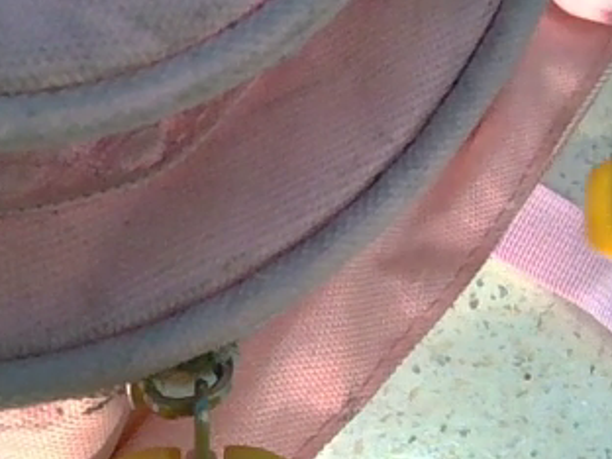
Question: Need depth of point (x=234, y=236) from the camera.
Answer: around 7.8 cm

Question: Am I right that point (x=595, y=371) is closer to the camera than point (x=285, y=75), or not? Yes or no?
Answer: no

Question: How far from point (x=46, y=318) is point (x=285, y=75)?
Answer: around 3.6 cm

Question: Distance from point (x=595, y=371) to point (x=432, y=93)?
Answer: around 17.5 cm

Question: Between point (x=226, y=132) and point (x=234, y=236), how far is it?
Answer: around 1.1 cm

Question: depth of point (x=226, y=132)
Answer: around 8.0 cm

